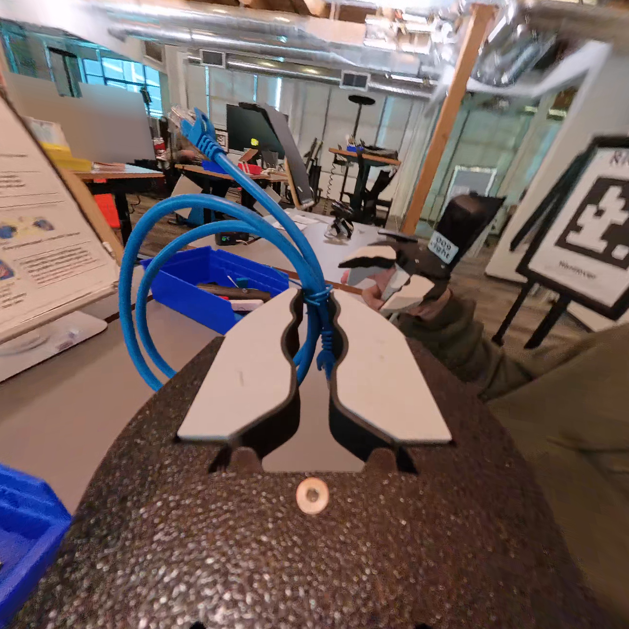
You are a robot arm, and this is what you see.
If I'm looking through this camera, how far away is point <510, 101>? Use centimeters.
485.9cm
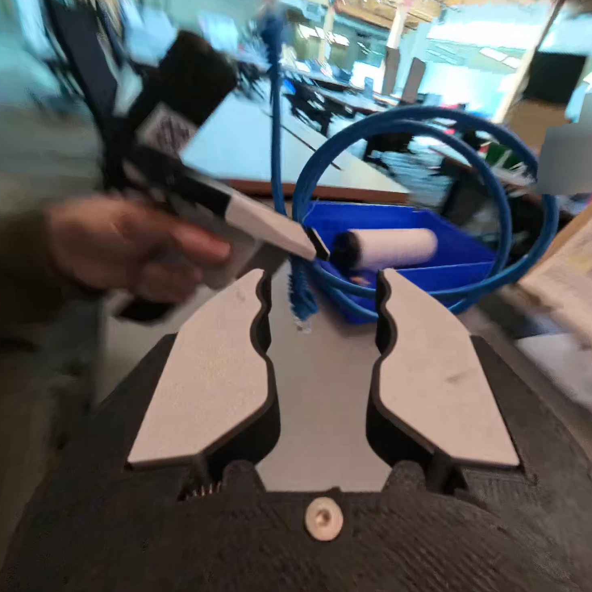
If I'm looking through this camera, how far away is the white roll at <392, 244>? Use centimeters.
57.0cm
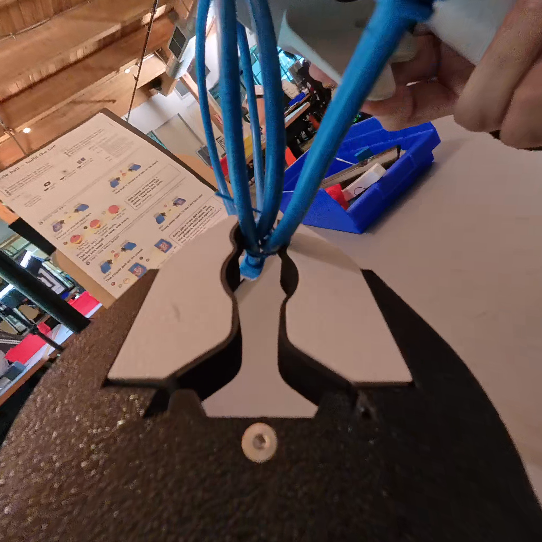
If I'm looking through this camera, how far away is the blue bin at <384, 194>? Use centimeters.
43.6cm
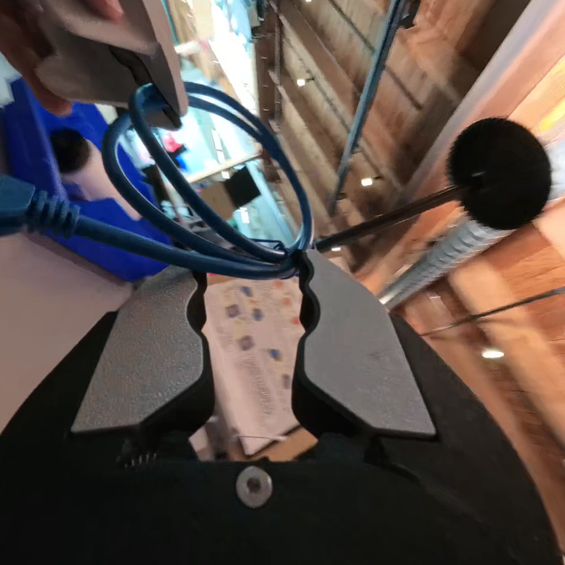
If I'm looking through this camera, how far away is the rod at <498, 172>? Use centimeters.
112.2cm
